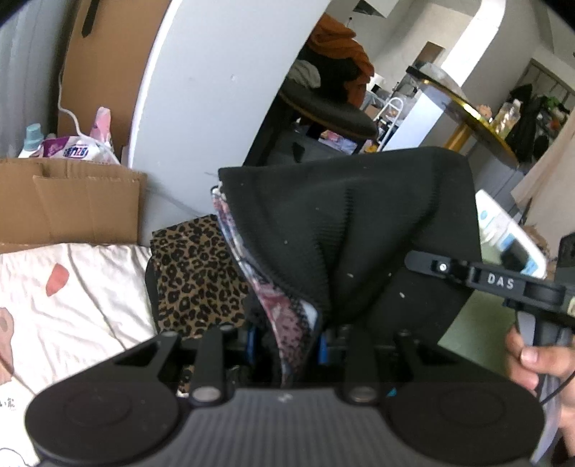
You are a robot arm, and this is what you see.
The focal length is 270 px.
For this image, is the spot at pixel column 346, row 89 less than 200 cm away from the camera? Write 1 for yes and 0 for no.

1

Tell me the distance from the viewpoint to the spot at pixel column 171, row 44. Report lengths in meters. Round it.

0.29 m, roughly.

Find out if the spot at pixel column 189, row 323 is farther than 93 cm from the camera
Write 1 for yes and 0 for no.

0

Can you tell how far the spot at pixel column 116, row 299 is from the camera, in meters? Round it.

The camera is 0.44 m from the spot at pixel column 116, row 299.

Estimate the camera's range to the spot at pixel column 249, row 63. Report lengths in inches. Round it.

Its depth is about 14 in.

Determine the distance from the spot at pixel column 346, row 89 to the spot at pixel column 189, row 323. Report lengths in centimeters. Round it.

About 102 cm, straight-line.

